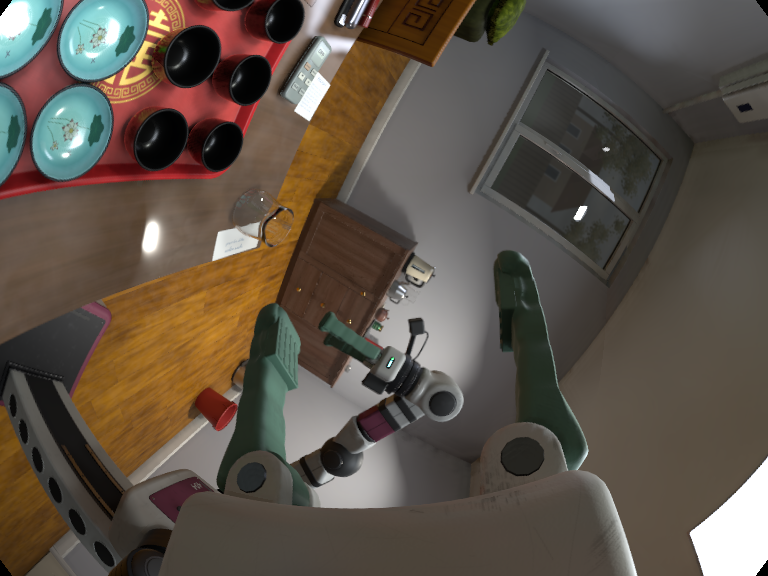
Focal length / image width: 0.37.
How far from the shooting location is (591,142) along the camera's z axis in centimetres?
291.5

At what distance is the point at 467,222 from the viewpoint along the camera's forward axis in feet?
6.960

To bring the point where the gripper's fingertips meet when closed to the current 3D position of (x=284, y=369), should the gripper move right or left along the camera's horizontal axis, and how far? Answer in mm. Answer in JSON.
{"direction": "left", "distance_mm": 43}

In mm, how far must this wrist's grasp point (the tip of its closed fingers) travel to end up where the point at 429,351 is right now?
2483

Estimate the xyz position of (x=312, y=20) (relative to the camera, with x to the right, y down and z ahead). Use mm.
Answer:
(-105, -393, 275)

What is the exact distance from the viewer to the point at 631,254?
178.2cm

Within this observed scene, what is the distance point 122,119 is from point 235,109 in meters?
0.161

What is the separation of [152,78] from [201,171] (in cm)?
14.5

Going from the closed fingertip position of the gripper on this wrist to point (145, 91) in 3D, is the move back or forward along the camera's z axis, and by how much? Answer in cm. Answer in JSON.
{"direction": "forward", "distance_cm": 2.2}

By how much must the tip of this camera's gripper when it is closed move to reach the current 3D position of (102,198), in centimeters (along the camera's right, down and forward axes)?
(-29.6, -10.0, 4.5)

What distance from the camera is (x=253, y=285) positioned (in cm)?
182.1

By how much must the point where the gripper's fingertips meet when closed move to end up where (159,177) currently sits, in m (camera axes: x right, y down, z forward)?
(-0.251, -0.129, 0.092)

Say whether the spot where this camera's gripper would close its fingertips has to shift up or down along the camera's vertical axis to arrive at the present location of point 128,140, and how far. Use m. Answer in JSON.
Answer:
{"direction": "up", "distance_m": 0.140}

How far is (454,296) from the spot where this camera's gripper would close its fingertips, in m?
2.259

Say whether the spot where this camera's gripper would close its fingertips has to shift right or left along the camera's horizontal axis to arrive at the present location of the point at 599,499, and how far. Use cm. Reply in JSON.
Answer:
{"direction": "right", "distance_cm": 3.0}

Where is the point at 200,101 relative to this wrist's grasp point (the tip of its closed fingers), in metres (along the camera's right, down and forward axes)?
(-0.215, -0.223, 0.094)

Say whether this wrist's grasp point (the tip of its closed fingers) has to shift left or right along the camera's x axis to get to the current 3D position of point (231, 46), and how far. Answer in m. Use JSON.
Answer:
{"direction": "left", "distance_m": 0.179}

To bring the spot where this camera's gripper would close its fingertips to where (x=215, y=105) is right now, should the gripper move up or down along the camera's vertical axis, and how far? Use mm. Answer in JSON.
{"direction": "up", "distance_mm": 230}

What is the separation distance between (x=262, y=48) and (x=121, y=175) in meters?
0.232

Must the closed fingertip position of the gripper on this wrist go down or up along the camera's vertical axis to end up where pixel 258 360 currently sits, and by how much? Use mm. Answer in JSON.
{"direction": "down", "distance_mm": 22}
